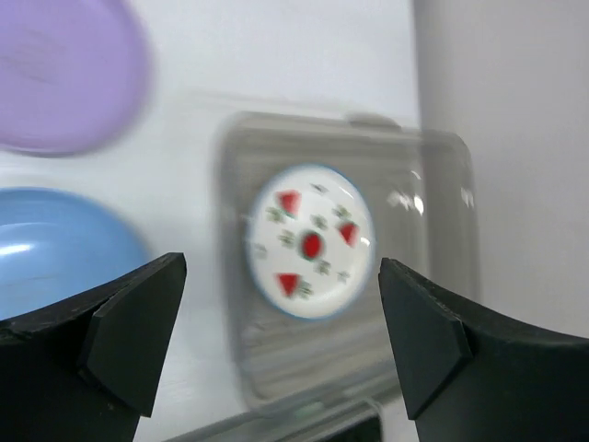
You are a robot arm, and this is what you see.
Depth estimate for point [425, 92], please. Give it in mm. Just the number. 651
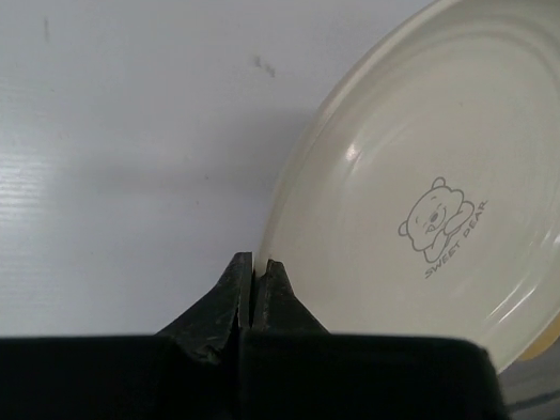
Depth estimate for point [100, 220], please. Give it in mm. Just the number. 326
